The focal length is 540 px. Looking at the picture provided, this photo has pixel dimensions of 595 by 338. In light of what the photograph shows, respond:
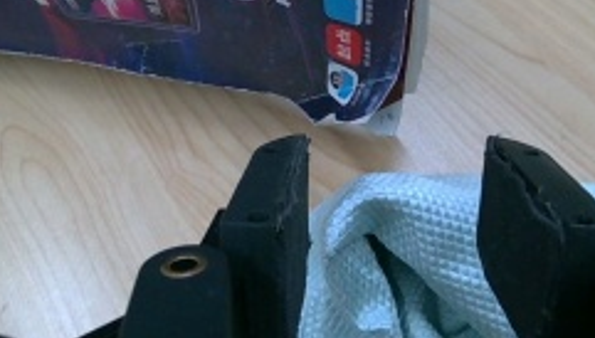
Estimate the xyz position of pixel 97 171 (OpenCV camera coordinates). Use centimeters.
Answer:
(-8.8, 0.1, 24.8)

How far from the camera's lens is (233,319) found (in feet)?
0.210

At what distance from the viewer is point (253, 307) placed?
78 millimetres

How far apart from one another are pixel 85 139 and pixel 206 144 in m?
0.056

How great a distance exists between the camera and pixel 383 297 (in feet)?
0.562

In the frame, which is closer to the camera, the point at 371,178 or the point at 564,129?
the point at 371,178

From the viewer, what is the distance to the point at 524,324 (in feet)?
0.271

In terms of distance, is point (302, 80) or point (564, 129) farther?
point (564, 129)

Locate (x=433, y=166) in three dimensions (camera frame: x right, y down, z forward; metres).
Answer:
(0.061, -0.001, 0.235)

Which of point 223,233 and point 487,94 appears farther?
point 487,94

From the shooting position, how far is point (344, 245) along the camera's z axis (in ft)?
0.523

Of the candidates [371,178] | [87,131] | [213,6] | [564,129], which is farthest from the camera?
[87,131]

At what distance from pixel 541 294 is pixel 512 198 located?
0.71 inches

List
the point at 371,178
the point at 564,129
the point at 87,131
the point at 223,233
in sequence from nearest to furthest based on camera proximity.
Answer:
the point at 223,233
the point at 371,178
the point at 564,129
the point at 87,131

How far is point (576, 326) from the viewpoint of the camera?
0.075m

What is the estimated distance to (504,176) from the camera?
9.2 cm

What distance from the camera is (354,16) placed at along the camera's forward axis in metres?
0.164

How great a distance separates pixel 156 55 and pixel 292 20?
7.0cm

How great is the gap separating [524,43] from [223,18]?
15.7cm

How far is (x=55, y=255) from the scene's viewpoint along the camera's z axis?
23.2 cm

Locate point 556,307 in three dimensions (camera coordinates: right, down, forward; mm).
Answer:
(38, 20, 74)

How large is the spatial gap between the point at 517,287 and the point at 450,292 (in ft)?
0.274

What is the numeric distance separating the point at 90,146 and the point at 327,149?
0.108 metres
